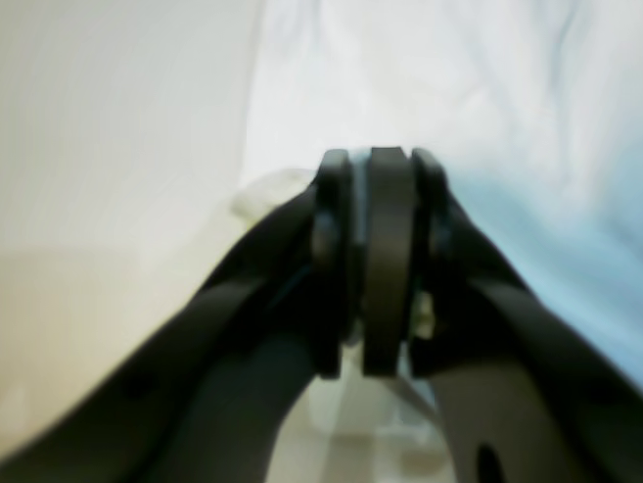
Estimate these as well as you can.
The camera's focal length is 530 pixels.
What's the 3D distance the spot at pixel (251, 137) to the spot at pixel (385, 247)? (Unit: centimetres) Number only.

10.6

Let me know the depth of the spot at pixel (312, 482). (Unit: centimetres) Number only.

17.9

Tell me the distance between the camera and the spot at pixel (385, 247). (Unit: centimetres) Number only.

9.3

How far is the spot at pixel (425, 467) from me, looking through this camera? (Unit: centimetres) Number only.

17.6

